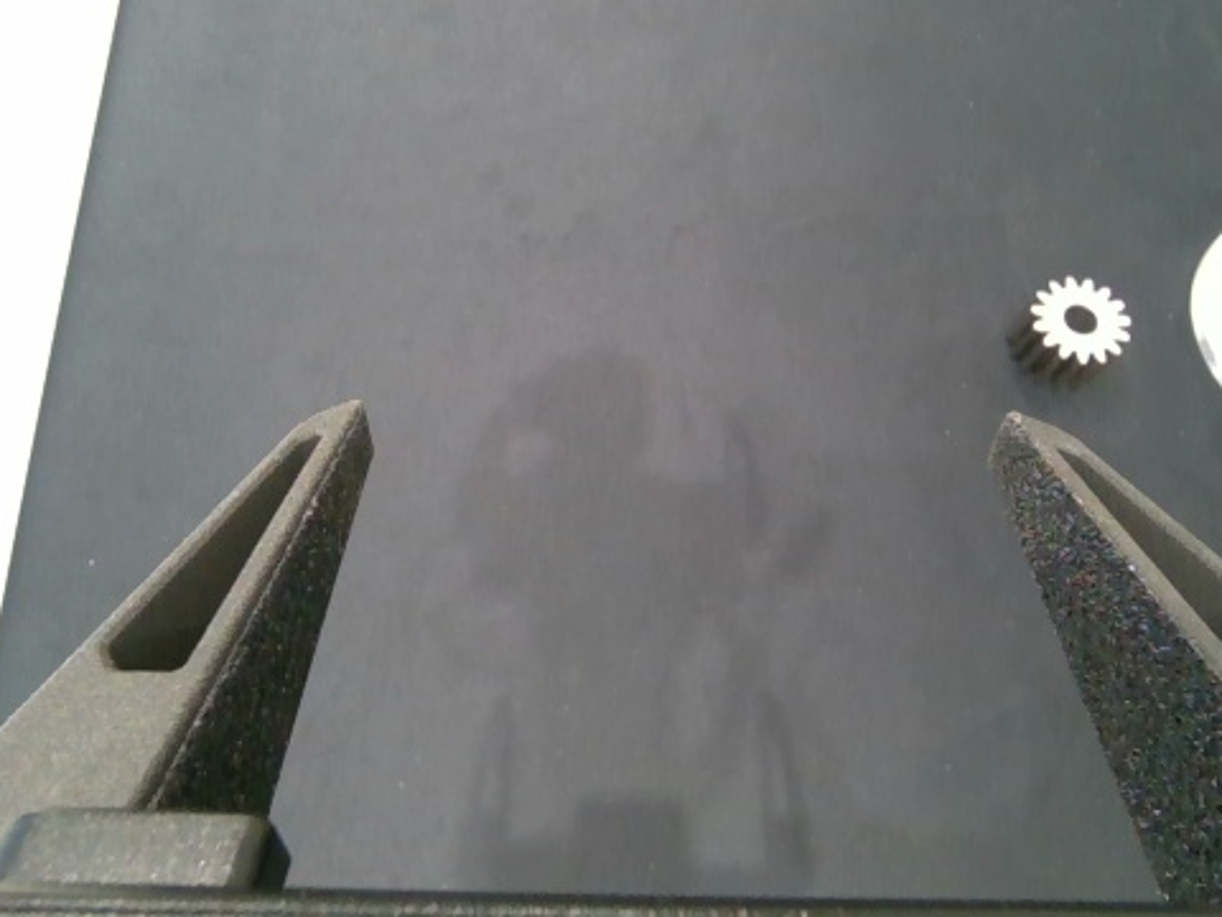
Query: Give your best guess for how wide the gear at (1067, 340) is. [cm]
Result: 4.0cm
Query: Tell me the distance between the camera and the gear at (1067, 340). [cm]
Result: 35.5cm
